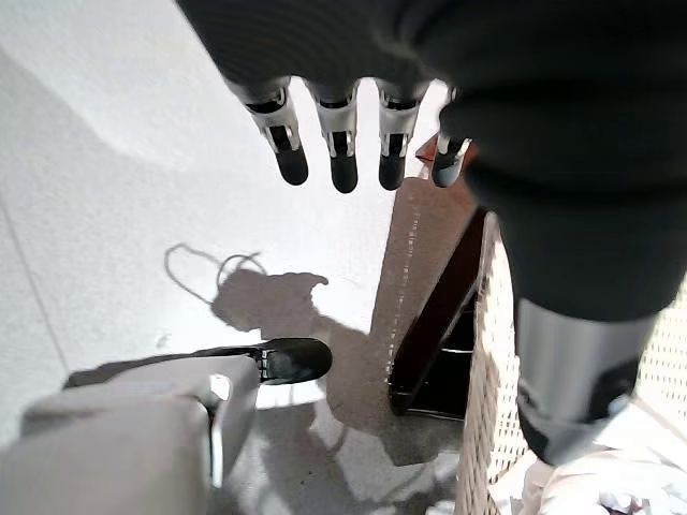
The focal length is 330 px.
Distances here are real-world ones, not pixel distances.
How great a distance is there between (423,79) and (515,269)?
0.05 m

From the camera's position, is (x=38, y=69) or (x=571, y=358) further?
(x=38, y=69)

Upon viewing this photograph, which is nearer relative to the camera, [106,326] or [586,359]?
[586,359]

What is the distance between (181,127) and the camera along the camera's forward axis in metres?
0.56

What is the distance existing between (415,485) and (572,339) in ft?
1.94

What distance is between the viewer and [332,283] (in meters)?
0.58

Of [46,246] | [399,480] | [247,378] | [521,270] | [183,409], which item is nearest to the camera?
[521,270]

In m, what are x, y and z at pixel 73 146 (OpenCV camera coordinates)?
(-0.418, -0.196, 0.507)

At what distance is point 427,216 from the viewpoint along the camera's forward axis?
0.67 metres

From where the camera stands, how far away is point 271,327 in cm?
53.9

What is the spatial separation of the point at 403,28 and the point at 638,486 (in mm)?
302

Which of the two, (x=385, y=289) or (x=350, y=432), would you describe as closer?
(x=350, y=432)

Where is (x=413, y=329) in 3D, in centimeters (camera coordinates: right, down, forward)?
(9.8, 8.4, 52.3)

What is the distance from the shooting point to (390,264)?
62.4 cm

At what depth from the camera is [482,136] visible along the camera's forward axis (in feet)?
0.20

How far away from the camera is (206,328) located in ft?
1.68

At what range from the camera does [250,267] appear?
547 millimetres

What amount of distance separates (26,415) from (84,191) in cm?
40.5

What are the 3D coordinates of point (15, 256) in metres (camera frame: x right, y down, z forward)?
(-0.459, -0.026, 0.459)

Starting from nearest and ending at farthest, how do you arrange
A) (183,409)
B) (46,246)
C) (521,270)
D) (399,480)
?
(521,270) → (183,409) → (46,246) → (399,480)

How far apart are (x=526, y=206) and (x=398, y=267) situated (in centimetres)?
57.0

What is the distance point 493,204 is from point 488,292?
0.19 m

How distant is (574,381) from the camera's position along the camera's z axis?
0.08 m
